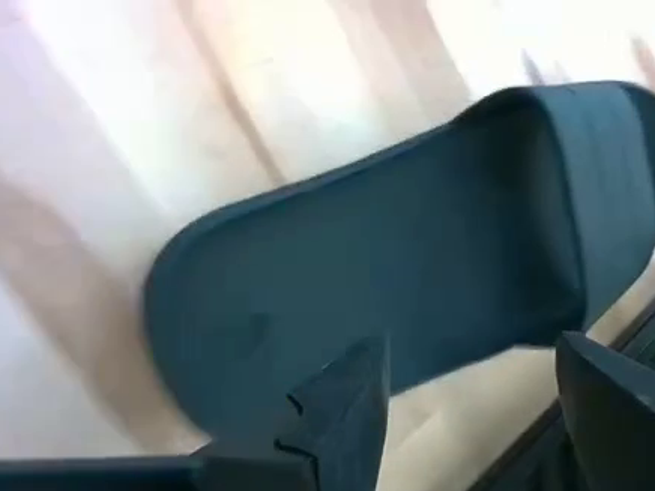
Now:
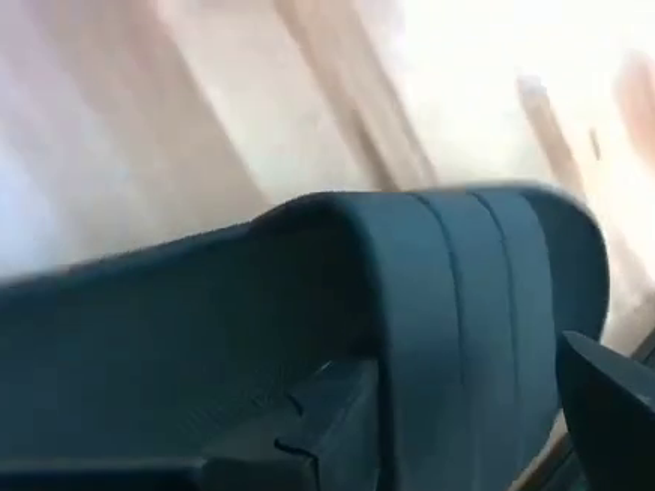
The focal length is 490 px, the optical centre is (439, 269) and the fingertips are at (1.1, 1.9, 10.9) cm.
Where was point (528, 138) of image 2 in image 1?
[636, 74]
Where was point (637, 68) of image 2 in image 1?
out of view
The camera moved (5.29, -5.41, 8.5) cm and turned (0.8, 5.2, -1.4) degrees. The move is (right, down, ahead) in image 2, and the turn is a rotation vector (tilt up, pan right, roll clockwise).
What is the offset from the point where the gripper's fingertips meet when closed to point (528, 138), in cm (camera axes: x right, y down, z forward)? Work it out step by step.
Match in image 1: (636, 74)
Lens distortion: small
Without the rotation = (636, 74) rotated by (-0.8, -5.2, 1.4) degrees = (590, 92)
Shift in x = 590 − 528 = 62 px
Pixels from centre = 590 − 439 = 151 px
Depth = (focal length × move right − pixels from centre × move ahead) / shift = (490 × 5.29 − 151 × 8.5) / 62 = (2592.1 − 1283.5) / 62 = 1308.6 / 62 = 21.1 cm
Right of the camera = (x − centre x) × depth / focal length = (528 − 439) × 21.1 / 490 = 3.8 cm
Down from the camera = (y − centre y) × depth / focal length = (138 − 269) × 21.1 / 490 = -5.6 cm
From the fingertips = (right, down, depth) − fingertips = (3.8, -5.6, 21.1) − (1.1, 1.9, 10.9) = (2.7, -7.5, 10.2) cm
Would the fingertips close on that exact spot? no
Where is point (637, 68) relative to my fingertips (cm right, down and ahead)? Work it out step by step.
Match in image 1: out of view, so can't triangulate
Depth ≈ 24.9 cm
Right of the camera ≈ 10.2 cm
Down from the camera ≈ -10.4 cm
From the fingertips = (right, down, depth) − fingertips = (10.2, -10.4, 24.9) − (1.1, 1.9, 10.9) = (9.1, -12.3, 14.0) cm
Would the fingertips close on that exact spot? no
